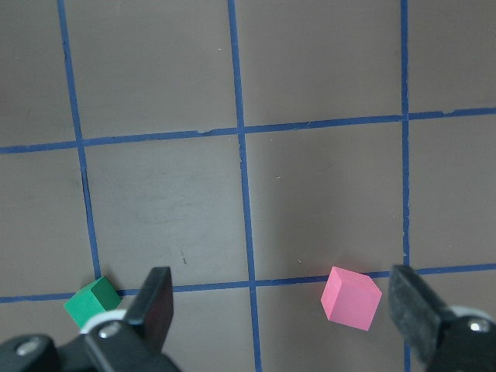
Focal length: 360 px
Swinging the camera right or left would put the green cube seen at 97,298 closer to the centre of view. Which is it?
Left
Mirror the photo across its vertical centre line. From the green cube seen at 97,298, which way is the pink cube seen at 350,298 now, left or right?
Left
